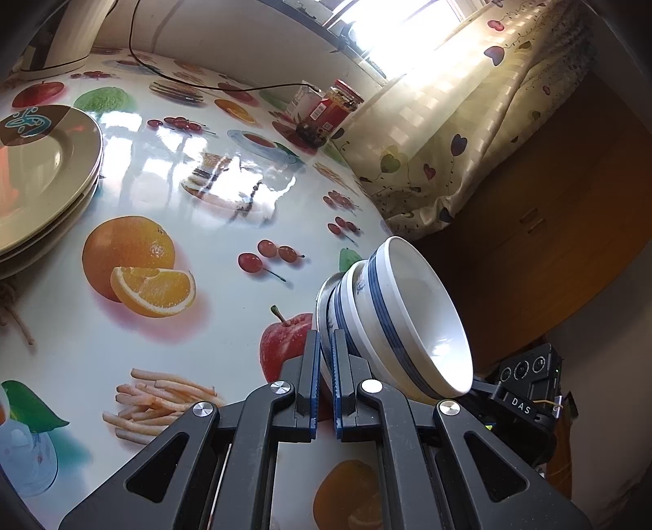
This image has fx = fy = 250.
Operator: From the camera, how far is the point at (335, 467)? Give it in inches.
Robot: 5.2 in
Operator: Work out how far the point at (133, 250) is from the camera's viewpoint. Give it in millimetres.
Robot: 123 mm
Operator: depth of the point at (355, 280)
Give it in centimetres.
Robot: 13.9 cm
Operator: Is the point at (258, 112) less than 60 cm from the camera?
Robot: yes
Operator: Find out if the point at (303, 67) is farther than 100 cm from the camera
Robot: no
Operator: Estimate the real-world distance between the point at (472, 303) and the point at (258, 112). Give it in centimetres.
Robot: 99.0 cm
